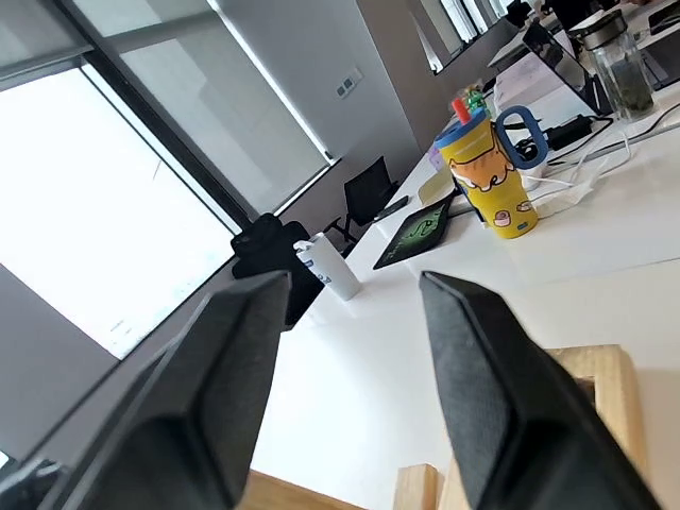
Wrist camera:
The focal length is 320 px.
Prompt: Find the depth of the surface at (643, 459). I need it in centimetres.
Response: 20.3 centimetres

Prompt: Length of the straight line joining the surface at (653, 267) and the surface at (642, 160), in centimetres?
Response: 22.0 centimetres

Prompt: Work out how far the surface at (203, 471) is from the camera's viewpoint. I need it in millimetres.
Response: 63 millimetres

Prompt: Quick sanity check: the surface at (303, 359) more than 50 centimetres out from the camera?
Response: Yep

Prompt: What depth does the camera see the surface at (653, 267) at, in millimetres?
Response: 311 millimetres

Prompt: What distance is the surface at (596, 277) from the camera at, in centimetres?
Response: 34.9 centimetres

